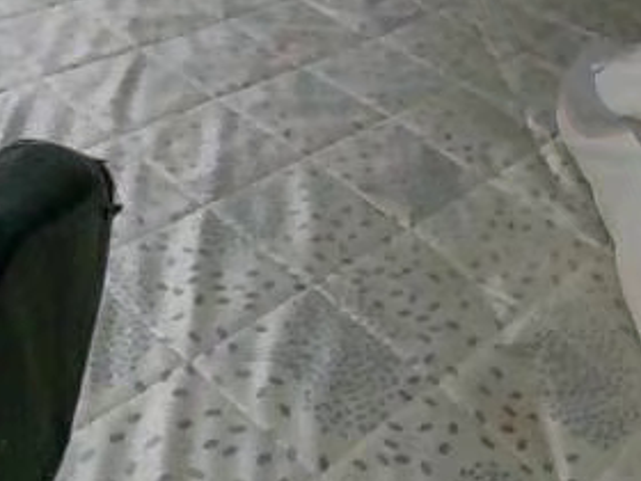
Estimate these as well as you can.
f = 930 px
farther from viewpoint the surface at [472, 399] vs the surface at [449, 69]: the surface at [449, 69]
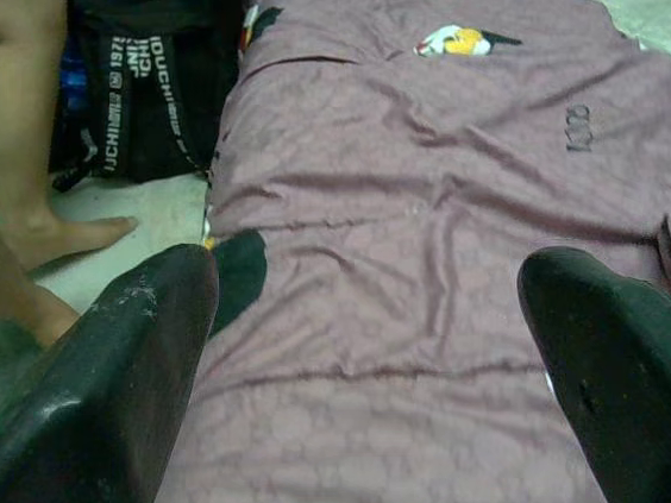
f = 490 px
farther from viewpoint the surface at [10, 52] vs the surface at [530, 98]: the surface at [10, 52]
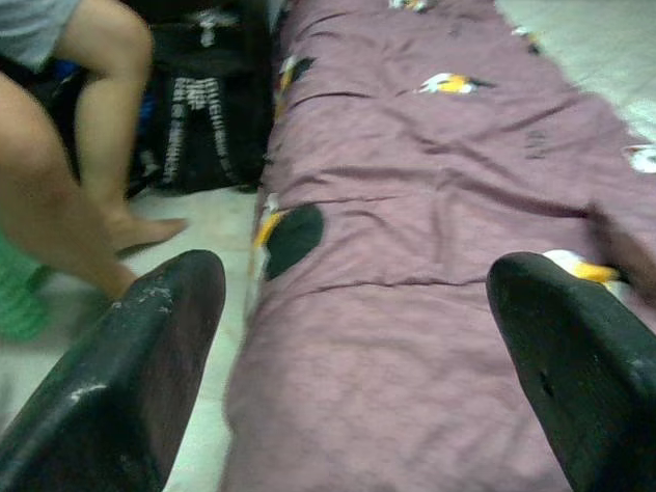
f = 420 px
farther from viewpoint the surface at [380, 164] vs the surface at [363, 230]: the surface at [380, 164]
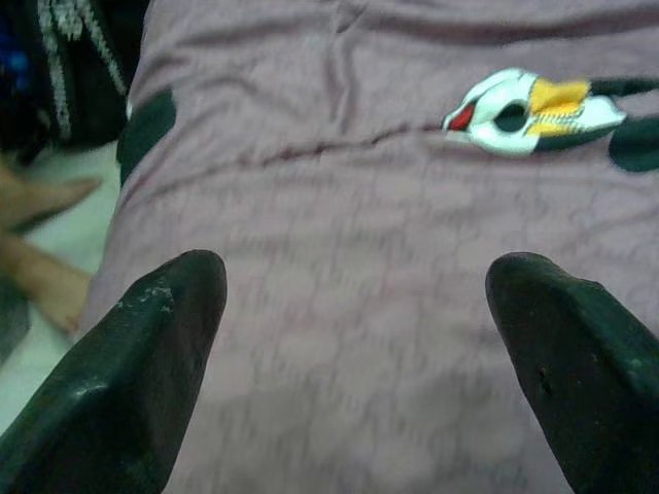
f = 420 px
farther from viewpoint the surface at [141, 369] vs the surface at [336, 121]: the surface at [336, 121]
